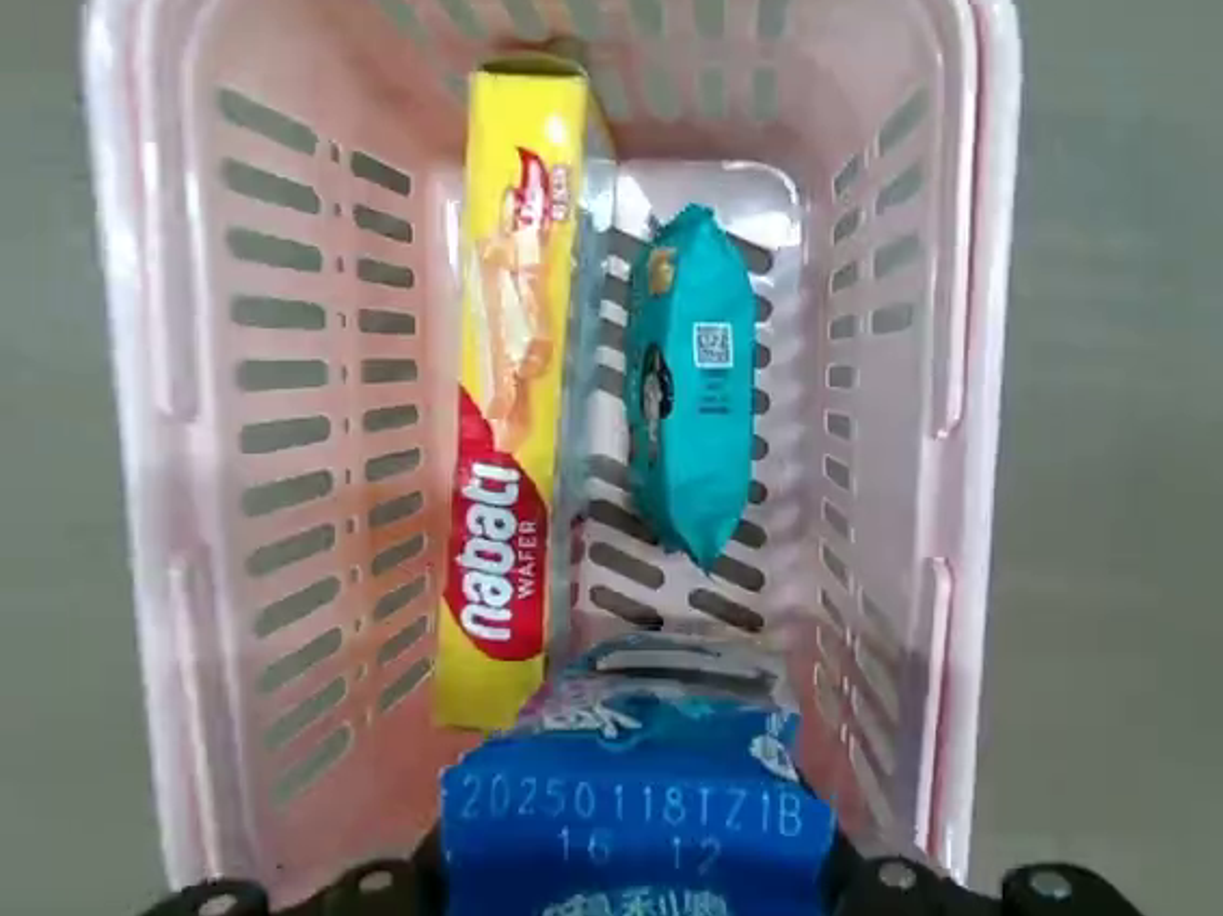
Query: To reach the blue packet located at (x=636, y=839) in this image, which way should the pink basket located at (x=281, y=111) go vertically?
Result: down
Query: Toward the pink basket located at (x=281, y=111): must the blue packet located at (x=636, y=839) shift left or right in the frame?
Result: left
Query: depth check: moving the blue packet located at (x=636, y=839) to the teal packet located at (x=688, y=342), does it go closer to the camera or farther from it?
Result: farther
Query: To reach the teal packet located at (x=688, y=342), which way would the pink basket located at (x=281, y=111) need to slide across the image, right or left?
Result: right
Query: From where the camera sits, is the pink basket located at (x=281, y=111) farther or closer than the blue packet located at (x=636, y=839)?
Result: farther
